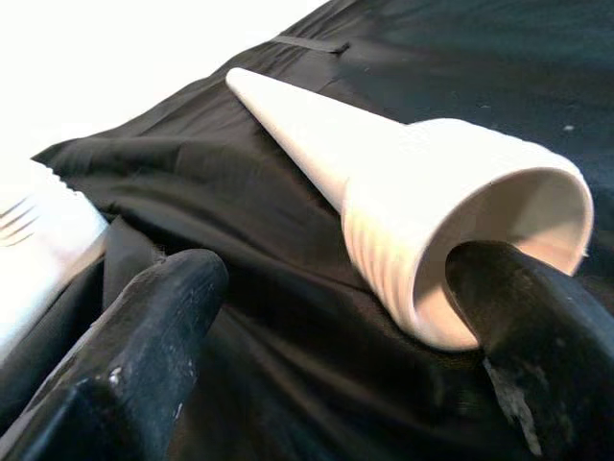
> So how far is the spot at pixel (463, 130) from the spot at pixel (101, 320)? Report lengths in cm. Just the number.
8.8
> How far is it from the spot at pixel (575, 298) over to the spot at pixel (497, 322)? Report lengths in cm. Just the number.
1.6
> closest to cam between the spot at pixel (574, 354) and the spot at pixel (463, 130)?
spot at pixel (574, 354)
> Answer this for the image: the spot at pixel (101, 320) closer to the camera than the spot at pixel (520, 214)? Yes or no?
yes
> Please determine how far apart the spot at pixel (574, 354) and the spot at pixel (173, 347) are. Report lengths in cm. Just the number.
6.6
> Depth estimate for the spot at pixel (497, 322), please. Report lengths in cm. Just the number.
8.0
> What's the distance from my viewpoint to the spot at pixel (173, 347)? Report lengths in cm. Just the number.
6.8
